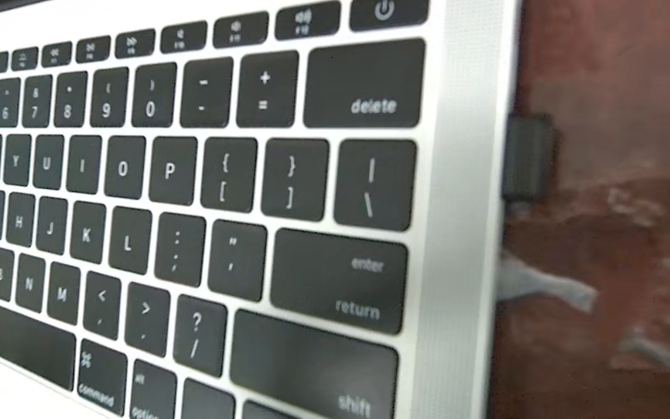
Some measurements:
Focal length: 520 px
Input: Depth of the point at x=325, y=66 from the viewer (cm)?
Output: 11.2 centimeters
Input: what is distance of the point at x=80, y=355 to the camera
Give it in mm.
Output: 149 millimeters
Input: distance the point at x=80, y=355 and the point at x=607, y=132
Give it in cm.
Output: 14.4 centimeters
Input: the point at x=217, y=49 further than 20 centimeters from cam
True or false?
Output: false
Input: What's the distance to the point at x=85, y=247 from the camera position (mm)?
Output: 149 millimeters
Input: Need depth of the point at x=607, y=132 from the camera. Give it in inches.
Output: 3.8 inches
